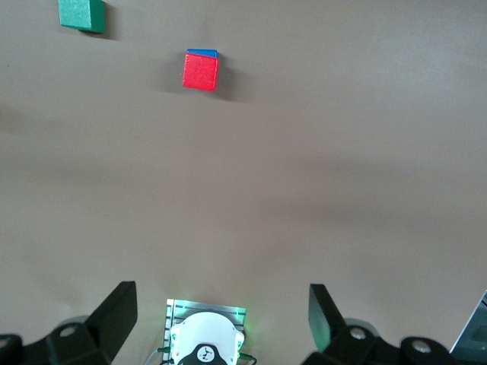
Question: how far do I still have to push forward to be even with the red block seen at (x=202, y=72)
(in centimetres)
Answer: Around 32.9 centimetres forward.

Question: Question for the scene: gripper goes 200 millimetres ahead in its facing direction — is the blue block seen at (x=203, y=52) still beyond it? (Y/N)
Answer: Y.

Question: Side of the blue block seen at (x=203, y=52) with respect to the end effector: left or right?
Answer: Left!

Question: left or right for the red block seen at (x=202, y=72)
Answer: It's left for the red block seen at (x=202, y=72).

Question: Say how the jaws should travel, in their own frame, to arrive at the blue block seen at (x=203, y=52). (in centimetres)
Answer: Move 5.5 centimetres left, 23.8 centimetres up and 35.0 centimetres forward.

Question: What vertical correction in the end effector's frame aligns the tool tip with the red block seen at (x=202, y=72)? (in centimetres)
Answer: For the arm to point straight at the red block seen at (x=202, y=72), its up/down shift in the gripper's own frame is 20.0 centimetres up.

